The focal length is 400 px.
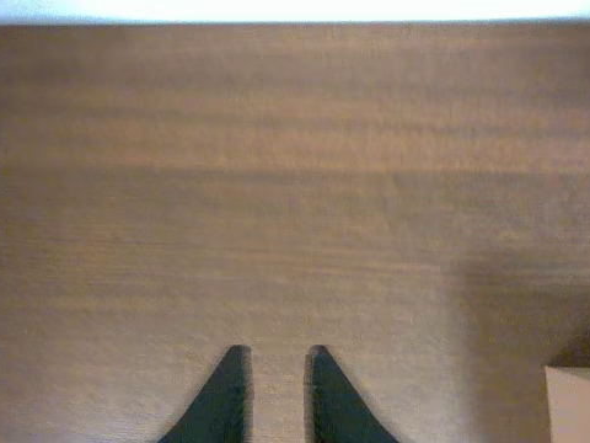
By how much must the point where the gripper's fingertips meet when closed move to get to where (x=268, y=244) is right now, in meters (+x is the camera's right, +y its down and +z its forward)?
(-0.020, -0.014, 0.253)

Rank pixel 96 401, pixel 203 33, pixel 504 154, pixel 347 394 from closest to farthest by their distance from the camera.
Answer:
pixel 347 394, pixel 96 401, pixel 504 154, pixel 203 33

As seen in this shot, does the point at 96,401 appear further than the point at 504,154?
No

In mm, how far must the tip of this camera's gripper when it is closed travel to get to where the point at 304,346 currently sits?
248

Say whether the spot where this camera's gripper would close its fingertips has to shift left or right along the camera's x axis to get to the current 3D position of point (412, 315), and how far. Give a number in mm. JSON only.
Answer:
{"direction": "right", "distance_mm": 101}

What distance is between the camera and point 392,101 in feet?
1.207

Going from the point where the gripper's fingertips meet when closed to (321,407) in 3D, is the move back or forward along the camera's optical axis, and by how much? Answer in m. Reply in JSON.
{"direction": "back", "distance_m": 0.027}

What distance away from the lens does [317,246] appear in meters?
0.347

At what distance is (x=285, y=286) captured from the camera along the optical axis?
13.45 inches

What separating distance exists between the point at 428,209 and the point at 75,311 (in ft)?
1.052

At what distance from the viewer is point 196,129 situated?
1.206ft

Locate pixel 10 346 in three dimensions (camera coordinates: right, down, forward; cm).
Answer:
(-24.9, 10.9, 33.8)

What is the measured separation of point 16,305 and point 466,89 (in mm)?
450

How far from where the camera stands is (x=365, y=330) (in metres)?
0.334

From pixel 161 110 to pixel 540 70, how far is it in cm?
35.3

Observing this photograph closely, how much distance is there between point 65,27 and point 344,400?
1.504 feet

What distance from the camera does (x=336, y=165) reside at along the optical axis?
359 millimetres

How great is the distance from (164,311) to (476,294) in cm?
26.5

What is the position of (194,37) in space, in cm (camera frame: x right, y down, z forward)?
(-9.7, -17.8, 38.4)

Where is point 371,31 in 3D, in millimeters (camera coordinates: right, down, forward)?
(73, -181, 381)

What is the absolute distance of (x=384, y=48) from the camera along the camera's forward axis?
1.237ft

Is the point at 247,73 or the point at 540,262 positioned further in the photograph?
the point at 247,73

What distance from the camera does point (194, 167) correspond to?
1.186ft

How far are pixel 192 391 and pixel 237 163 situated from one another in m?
0.200

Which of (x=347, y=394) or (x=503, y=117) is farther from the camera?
(x=503, y=117)

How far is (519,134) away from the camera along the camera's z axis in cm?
36.0

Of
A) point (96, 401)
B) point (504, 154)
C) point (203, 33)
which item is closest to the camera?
point (96, 401)
